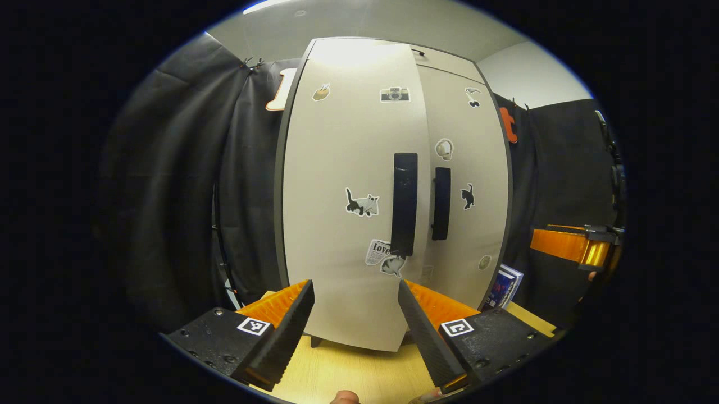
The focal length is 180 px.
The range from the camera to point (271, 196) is 61.8 cm.
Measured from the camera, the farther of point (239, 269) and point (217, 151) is point (239, 269).
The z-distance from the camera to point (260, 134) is 58.3 cm.
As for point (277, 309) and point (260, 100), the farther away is point (260, 100).
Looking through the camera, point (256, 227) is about 61.8 cm away.
